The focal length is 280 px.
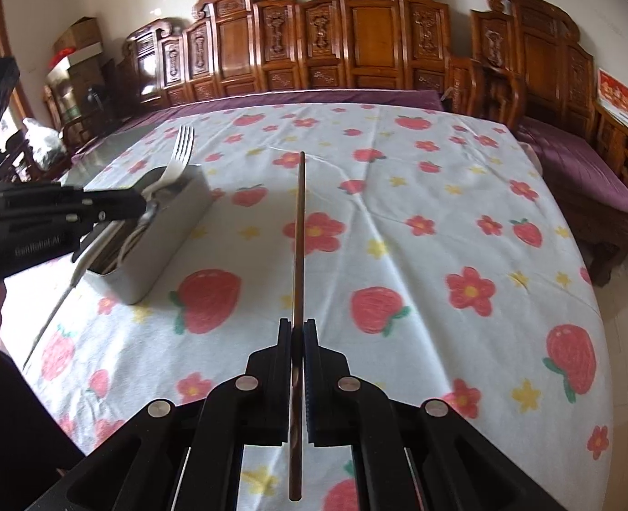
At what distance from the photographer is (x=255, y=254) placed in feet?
0.994

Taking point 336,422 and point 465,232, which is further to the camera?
point 465,232

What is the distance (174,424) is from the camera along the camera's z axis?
0.059 meters

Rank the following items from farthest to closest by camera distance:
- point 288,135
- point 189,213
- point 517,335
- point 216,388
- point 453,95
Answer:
point 453,95
point 288,135
point 189,213
point 517,335
point 216,388

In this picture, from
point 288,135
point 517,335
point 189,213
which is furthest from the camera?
point 288,135

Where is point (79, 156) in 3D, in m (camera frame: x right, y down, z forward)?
(-1.400, -0.608, 1.168)

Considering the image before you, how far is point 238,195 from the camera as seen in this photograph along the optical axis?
38.7 cm

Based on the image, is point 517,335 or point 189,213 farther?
point 189,213

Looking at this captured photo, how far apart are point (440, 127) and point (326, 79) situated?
34.30 inches

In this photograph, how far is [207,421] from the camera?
60 mm

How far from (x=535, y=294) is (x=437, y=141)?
0.340 metres

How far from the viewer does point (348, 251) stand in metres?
0.294

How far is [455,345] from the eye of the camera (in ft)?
0.686

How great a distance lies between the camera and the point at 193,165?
0.362m

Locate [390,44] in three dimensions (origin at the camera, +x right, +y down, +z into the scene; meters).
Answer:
(0.354, -0.929, 0.954)

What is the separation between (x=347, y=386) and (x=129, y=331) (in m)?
0.269

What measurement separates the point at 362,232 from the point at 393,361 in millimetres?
150

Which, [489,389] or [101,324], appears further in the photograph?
[101,324]

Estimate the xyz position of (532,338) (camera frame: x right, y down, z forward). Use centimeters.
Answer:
(20.9, 7.6, 19.7)

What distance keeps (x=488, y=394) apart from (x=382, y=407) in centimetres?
17.6

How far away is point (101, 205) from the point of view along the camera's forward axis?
0.438ft

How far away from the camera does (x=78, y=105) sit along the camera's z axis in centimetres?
120.6

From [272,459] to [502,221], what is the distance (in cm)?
36.1
